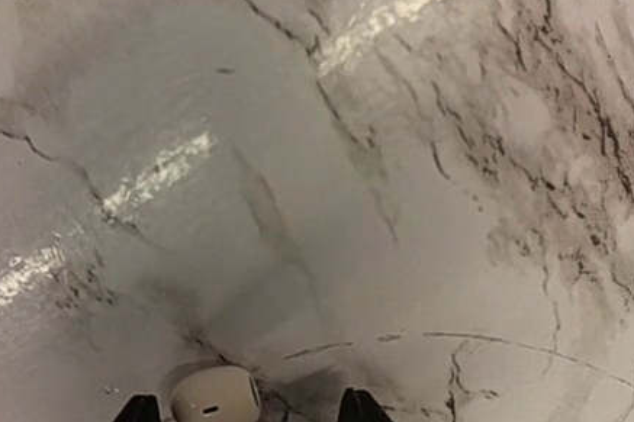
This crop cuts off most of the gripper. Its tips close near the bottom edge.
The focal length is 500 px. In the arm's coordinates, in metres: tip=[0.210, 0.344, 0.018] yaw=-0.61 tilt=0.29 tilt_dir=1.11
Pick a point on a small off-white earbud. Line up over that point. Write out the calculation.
Small off-white earbud: at (215, 403)
Where the gripper would land: (252, 414)
Error right in the image ≈ -0.008 m
Error up in the image ≈ 0.004 m
Image right, in the arm's axes = (cos(yaw), sin(yaw)) = (cos(-0.61), sin(-0.61)) = (0.820, -0.573)
Image up, in the arm's axes = (-sin(yaw), cos(yaw)) = (0.573, 0.820)
Move = error right · image right + error up · image up = -0.008 · (0.820, -0.573) + 0.004 · (0.573, 0.820) = (-0.004, 0.008) m
New position = tip + move = (0.210, 0.344) + (-0.004, 0.008) = (0.206, 0.352) m
Distance to move = √((-0.004)² + 0.008²) = 0.009 m
Lined up to begin with (within 0.02 m)? 0.009 < 0.02, so yes
